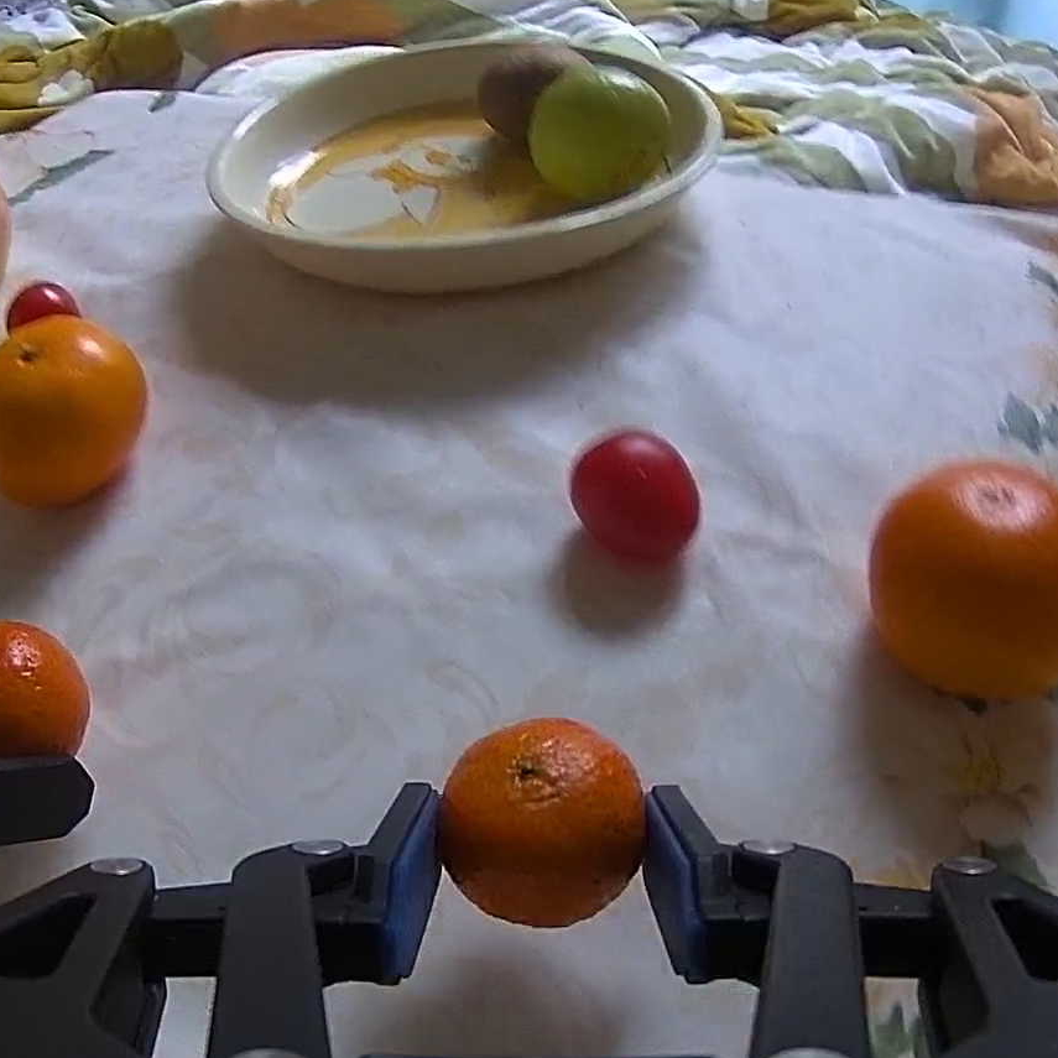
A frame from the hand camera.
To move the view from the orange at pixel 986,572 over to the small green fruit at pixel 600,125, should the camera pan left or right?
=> left
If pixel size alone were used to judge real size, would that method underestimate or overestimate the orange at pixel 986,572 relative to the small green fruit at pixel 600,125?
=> overestimate
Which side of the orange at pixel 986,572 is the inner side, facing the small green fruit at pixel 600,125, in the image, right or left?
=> left
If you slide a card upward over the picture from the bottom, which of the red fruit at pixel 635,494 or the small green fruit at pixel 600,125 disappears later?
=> the small green fruit
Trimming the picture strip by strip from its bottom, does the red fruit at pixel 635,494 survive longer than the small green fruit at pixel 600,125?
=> no
